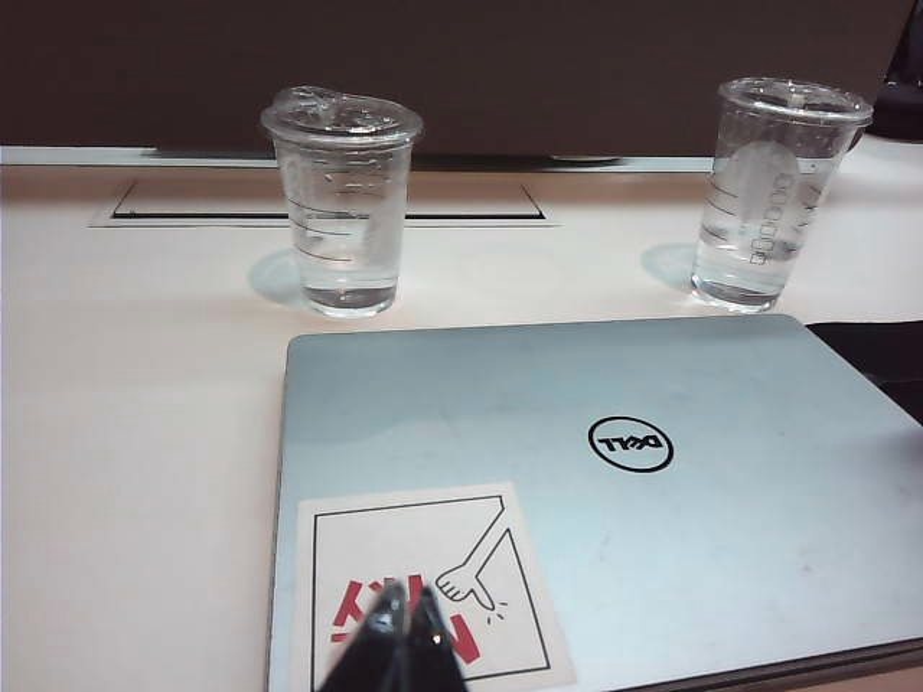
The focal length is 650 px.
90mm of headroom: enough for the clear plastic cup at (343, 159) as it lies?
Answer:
no
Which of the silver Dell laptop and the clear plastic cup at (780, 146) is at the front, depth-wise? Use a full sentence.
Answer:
Comparing the silver Dell laptop and the clear plastic cup at (780, 146), the smaller distance from the camera belongs to the silver Dell laptop.
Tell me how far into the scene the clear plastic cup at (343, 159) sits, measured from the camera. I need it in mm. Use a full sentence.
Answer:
Seen from the camera, the clear plastic cup at (343, 159) lies at a depth of 372mm.
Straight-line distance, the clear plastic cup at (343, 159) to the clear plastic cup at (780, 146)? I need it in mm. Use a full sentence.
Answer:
The segment joining the clear plastic cup at (343, 159) and the clear plastic cup at (780, 146) has a length of 268mm.
